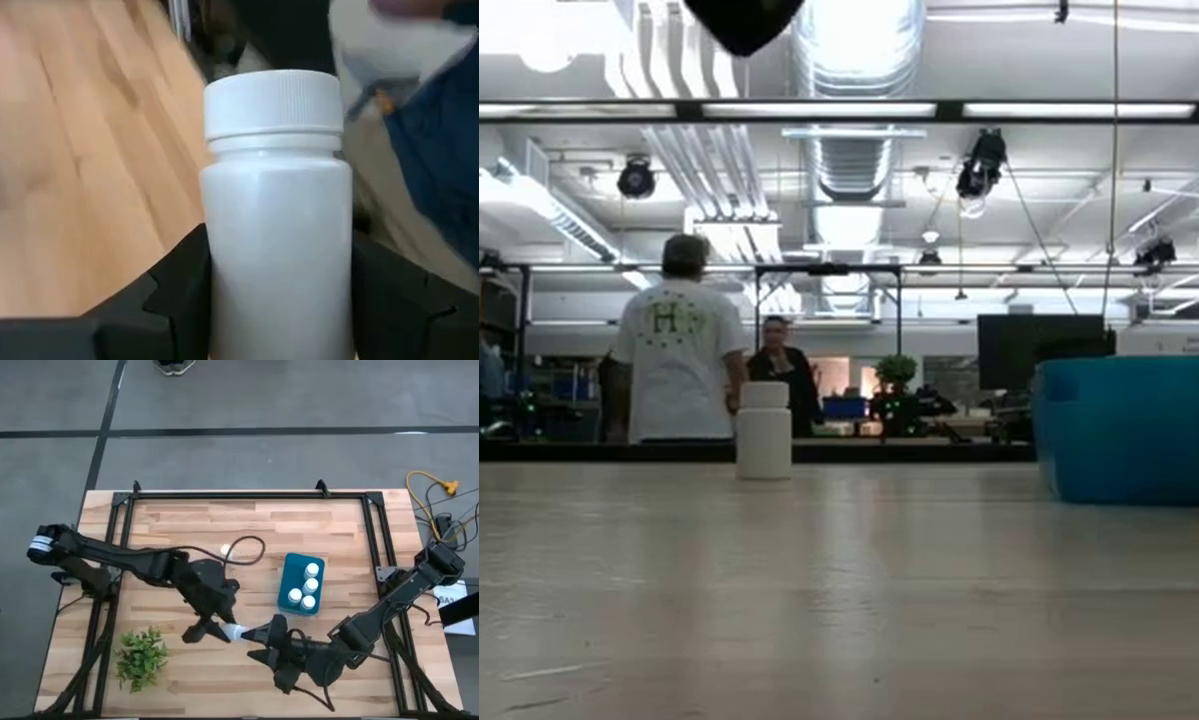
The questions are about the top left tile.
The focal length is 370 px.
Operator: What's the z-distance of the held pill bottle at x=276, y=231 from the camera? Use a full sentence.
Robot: The distance between the lens and the held pill bottle at x=276, y=231 is 7.9 centimetres.
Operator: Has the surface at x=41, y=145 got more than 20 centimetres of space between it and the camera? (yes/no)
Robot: yes
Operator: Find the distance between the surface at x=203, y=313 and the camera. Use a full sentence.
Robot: Seen from the camera, the surface at x=203, y=313 lies at a depth of 8.5 centimetres.
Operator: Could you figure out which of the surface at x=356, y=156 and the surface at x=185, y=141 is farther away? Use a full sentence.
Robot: Comparing how far the surface at x=356, y=156 and the surface at x=185, y=141 are from the camera, the farther is the surface at x=356, y=156.
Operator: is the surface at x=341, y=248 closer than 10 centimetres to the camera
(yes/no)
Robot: yes
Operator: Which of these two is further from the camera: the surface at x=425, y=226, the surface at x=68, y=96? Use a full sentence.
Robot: Of the surface at x=425, y=226 and the surface at x=68, y=96, the more distant from the viewpoint is the surface at x=425, y=226.
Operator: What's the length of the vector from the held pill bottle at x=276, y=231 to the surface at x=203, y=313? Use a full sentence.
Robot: In the real scene, the held pill bottle at x=276, y=231 and the surface at x=203, y=313 are separated by 2.6 centimetres, point to point.
